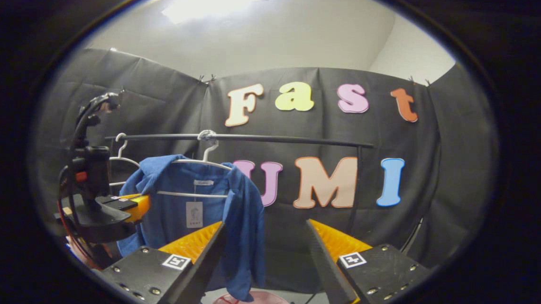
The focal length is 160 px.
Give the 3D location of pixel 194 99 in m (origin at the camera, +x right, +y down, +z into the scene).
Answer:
(-0.607, -0.494, 1.042)

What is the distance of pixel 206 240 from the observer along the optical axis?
98mm

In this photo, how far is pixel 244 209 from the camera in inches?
16.56

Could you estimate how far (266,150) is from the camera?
0.874 meters

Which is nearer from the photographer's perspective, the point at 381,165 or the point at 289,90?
the point at 381,165

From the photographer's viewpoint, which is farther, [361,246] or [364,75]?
[364,75]

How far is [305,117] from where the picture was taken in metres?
0.846

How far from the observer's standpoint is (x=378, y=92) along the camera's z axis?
71.9 centimetres

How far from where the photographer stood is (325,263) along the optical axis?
0.229 ft

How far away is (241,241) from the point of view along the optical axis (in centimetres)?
39.3

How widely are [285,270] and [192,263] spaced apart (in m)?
0.976

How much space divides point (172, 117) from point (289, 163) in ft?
2.801

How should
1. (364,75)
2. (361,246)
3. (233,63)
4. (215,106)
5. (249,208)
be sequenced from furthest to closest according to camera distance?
(233,63) → (215,106) → (364,75) → (249,208) → (361,246)

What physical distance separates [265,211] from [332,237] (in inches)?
29.96

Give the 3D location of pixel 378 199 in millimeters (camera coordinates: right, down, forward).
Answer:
(605, 283, 644)

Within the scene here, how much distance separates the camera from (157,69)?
771 millimetres

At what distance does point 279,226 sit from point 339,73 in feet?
3.870

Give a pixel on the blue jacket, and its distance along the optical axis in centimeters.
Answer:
(245, 224), 41.1 centimeters
